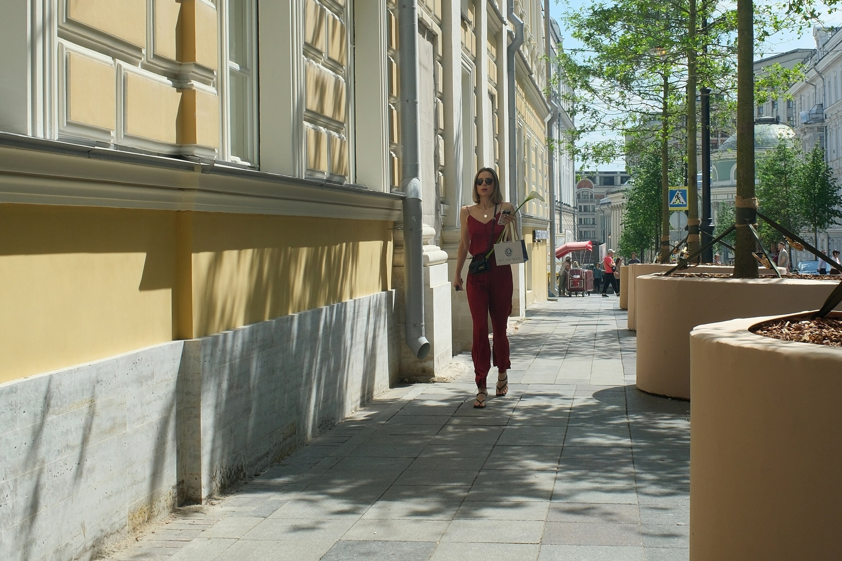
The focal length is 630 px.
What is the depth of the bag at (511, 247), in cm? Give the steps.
Endpoints: (508, 225), (508, 264)
Physical size ≈ 27.0 cm
Size in pixels = 264 - 225 = 39 px
Depth = focal length · physical size / size in pixels = 630 · 27.0 / 39 = 436.2 cm
